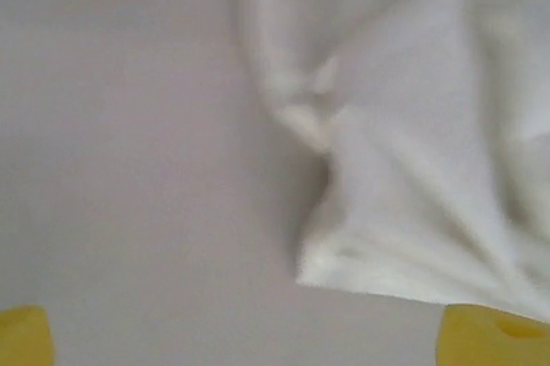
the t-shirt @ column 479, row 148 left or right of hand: right
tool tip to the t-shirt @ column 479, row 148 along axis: 12.3 cm
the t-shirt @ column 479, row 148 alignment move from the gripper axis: right by 9.6 cm / down by 2.7 cm
